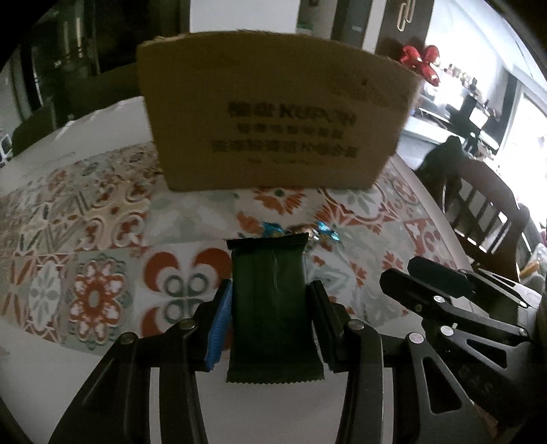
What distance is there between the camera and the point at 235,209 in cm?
19.6

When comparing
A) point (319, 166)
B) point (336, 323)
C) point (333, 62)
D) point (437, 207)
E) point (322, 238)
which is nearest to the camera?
point (336, 323)

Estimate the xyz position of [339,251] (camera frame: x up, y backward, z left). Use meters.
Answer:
(-0.017, -0.179, -0.061)

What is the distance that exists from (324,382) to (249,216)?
152mm

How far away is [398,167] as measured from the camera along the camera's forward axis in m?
0.28

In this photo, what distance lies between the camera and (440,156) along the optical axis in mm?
292

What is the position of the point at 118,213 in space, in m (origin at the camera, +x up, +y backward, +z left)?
(0.020, -0.181, 0.162)

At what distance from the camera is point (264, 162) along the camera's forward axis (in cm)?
18.4

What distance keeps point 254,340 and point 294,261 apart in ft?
0.17

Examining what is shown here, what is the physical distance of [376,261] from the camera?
0.18 m

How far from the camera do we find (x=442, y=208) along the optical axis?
288mm

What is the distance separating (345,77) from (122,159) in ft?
0.97

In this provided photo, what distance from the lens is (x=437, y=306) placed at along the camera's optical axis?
0.261 ft

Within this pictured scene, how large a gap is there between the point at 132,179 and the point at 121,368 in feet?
0.76

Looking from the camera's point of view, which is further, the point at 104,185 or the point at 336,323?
the point at 104,185

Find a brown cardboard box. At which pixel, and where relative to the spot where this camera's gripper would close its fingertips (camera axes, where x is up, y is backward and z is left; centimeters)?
(273, 119), offset (12.2, -1.6, -0.2)

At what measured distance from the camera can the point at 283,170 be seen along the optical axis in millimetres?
195

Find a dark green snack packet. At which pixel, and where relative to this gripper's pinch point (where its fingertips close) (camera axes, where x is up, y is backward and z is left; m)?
(269,301), offset (-0.003, 0.019, 0.000)

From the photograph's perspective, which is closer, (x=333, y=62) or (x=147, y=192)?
(x=333, y=62)
